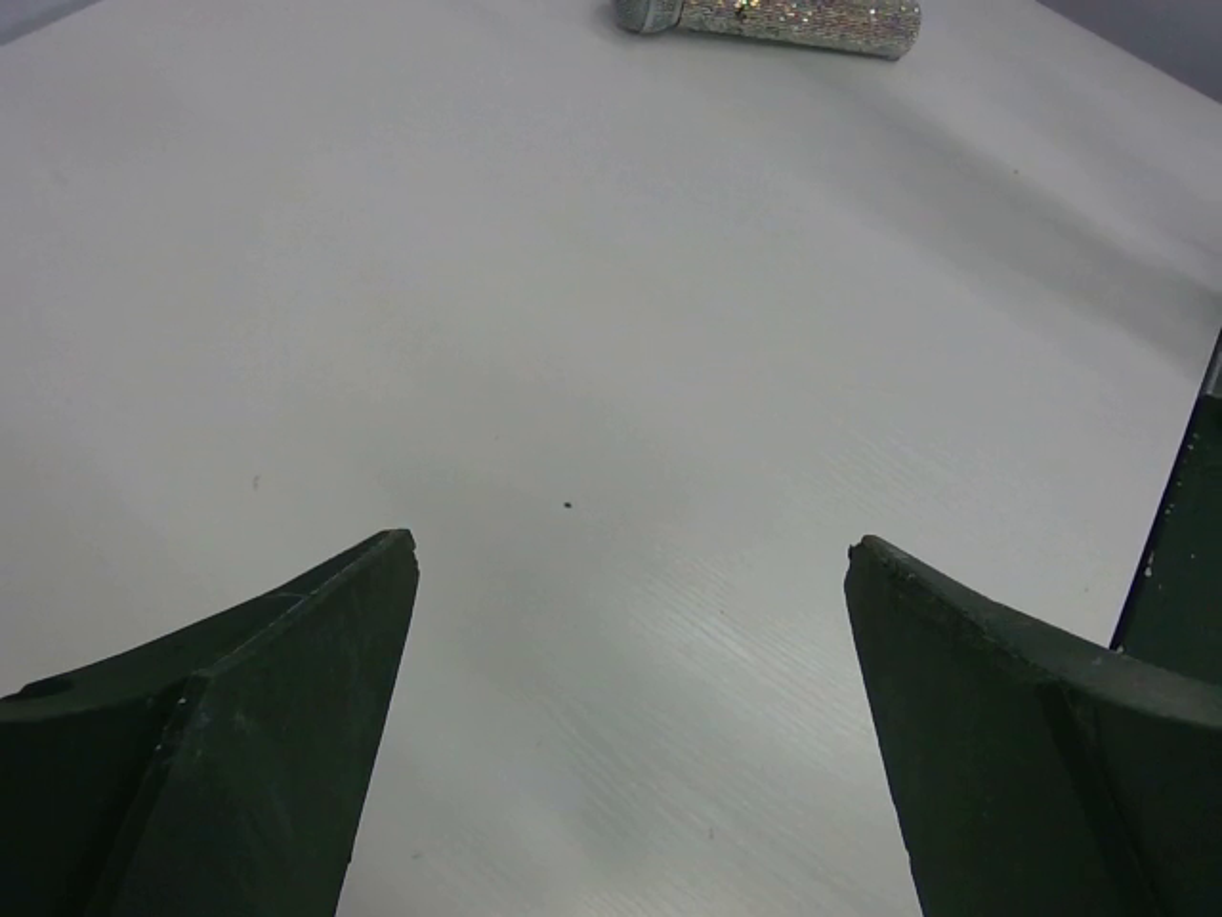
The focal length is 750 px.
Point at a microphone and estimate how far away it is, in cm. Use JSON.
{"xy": [860, 27], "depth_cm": 54.0}
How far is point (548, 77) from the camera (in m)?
0.500
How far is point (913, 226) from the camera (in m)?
0.495
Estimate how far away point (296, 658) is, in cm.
9.9
